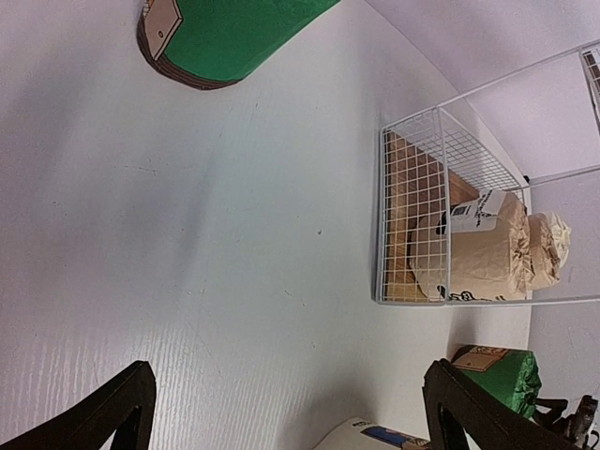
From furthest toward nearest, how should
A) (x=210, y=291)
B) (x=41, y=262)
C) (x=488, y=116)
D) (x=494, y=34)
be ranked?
(x=488, y=116) → (x=494, y=34) → (x=210, y=291) → (x=41, y=262)

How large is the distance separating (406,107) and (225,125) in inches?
10.78

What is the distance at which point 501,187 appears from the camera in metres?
0.572

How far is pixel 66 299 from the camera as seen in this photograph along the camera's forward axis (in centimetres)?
16.1

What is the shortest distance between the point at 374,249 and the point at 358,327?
0.264ft

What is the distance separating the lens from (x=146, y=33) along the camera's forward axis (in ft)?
0.615

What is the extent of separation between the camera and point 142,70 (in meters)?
0.207

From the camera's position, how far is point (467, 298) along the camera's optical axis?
0.974 feet

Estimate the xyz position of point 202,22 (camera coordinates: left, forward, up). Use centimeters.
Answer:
(5.3, 15.9, 11.6)

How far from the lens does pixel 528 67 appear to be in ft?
1.380

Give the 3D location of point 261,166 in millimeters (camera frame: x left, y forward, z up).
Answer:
(24, 256, 43)

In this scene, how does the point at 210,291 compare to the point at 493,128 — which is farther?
the point at 493,128

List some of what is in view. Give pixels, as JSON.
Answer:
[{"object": "shelf", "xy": [412, 216]}]

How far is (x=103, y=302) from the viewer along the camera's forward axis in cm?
17.5

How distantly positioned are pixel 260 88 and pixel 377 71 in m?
0.193

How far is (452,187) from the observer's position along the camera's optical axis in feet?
1.385

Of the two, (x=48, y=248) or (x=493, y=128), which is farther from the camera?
(x=493, y=128)

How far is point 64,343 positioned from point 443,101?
53.9 cm
